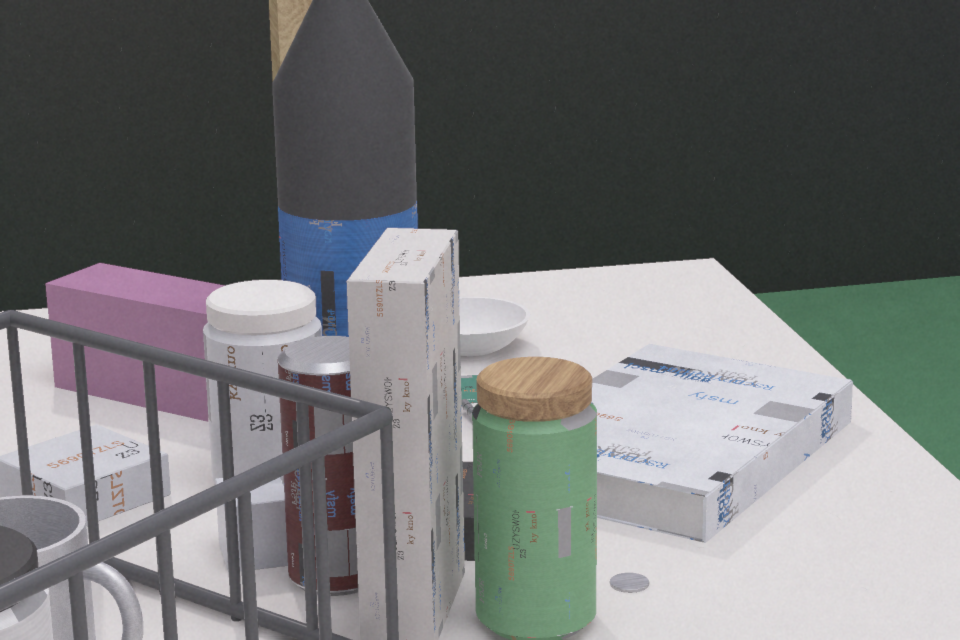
deeper object, the box at pixel [425, 426] vs the book at pixel [704, 436] = The book.
the coin at pixel [629, 582] range from camera = 110 cm.
true distance the book at pixel [704, 436] to the coin at pixel [629, 582] = 16 cm.
depth order pixel [438, 164] vs pixel [427, 516] - farther = Pixel [438, 164].
pixel [379, 29] depth from viewpoint = 124 cm.
est. distance the box at pixel [425, 426] to pixel [156, 297] = 42 cm.
pixel [98, 256] z-depth = 374 cm.
